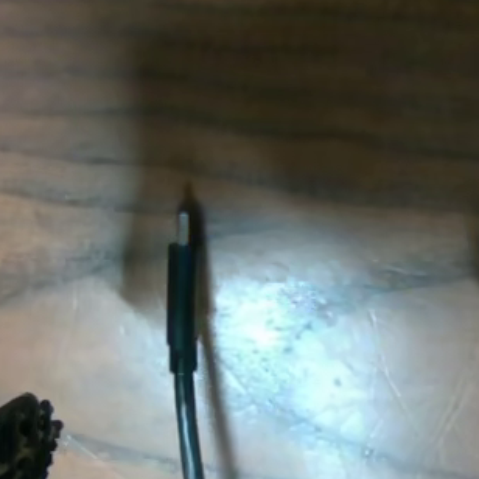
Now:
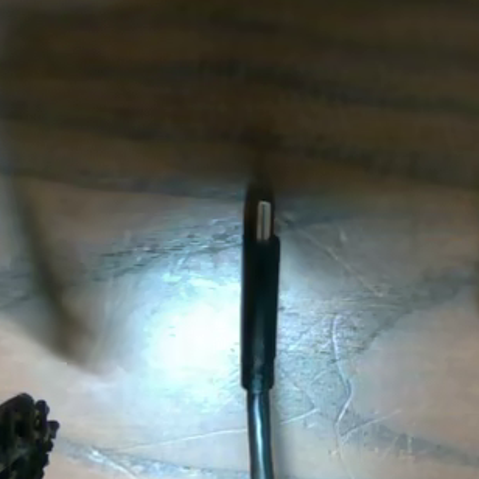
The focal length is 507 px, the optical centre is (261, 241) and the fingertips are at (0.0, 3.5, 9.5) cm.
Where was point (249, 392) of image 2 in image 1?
[176, 376]
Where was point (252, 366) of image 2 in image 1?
[175, 350]
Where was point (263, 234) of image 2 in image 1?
[181, 241]
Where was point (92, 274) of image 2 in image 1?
[61, 275]
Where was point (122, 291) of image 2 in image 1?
[84, 290]
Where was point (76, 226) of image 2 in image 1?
[48, 234]
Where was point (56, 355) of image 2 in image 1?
[36, 345]
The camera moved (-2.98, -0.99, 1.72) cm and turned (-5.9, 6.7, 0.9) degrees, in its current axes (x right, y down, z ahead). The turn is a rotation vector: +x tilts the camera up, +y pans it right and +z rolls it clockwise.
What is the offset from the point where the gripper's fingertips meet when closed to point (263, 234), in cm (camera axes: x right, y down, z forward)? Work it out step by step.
Match in image 1: (181, 241)
Lens distortion: small
Without the rotation = (181, 241) rotated by (5.9, -6.7, -0.9) degrees = (118, 190)
Parallax in x = 118 - 263 = -145 px
Pixels from centre = 118 - 261 = -143 px
Depth = (focal length × move right - pixels from centre × move ahead) / parallax = (507 × (-2.98) - (-143) × 1.72) / (-145) = (-1510.86 - (-245.96)) / (-145) = -1264.9 / (-145) = 8.7 cm
Right of the camera = (x - centre x) × depth / focal length = (263 - 261) × 8.7 / 507 = 0.0 cm
Down from the camera = (y - centre y) × depth / focal length = (234 - 241) × 8.7 / 507 = -0.1 cm
From the fingertips = (right, down, depth) - fingertips = (0.0, -0.1, 8.7) - (0.0, 3.5, 9.5) = (0.0, -3.6, -0.8) cm
Would closing now pinch that exact spot? no
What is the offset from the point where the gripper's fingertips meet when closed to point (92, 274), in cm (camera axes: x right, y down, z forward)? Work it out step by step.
Match in image 1: (61, 275)
Lens distortion: small
Without the rotation = (61, 275) rotated by (5.9, -6.7, -0.9) degrees = (-11, 227)
Parallax in x = -11 - 92 = -103 px
Pixels from centre = -11 - 261 = -272 px
Depth = (focal length × move right - pixels from centre × move ahead) / parallax = (507 × (-2.98) - (-272) × 1.72) / (-103) = (-1510.86 - (-467.84)) / (-103) = -1043.02 / (-103) = 10.1 cm
Right of the camera = (x - centre x) × depth / focal length = (92 - 261) × 10.1 / 507 = -3.4 cm
Down from the camera = (y - centre y) × depth / focal length = (274 - 241) × 10.1 / 507 = 0.7 cm
From the fingertips = (right, down, depth) - fingertips = (-3.4, 0.7, 10.1) - (0.0, 3.5, 9.5) = (-3.4, -2.8, 0.6) cm
Would closing now pinch that exact spot? no
